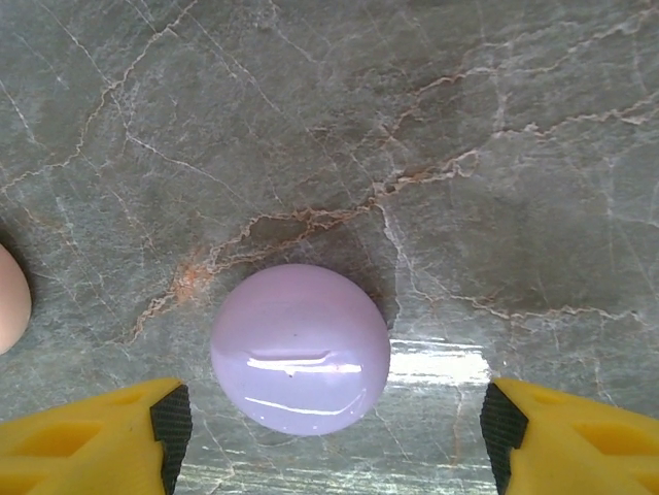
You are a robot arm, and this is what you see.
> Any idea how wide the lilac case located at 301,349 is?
Close to 0.048 meters.
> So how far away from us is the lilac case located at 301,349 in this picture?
It's 0.101 meters away.
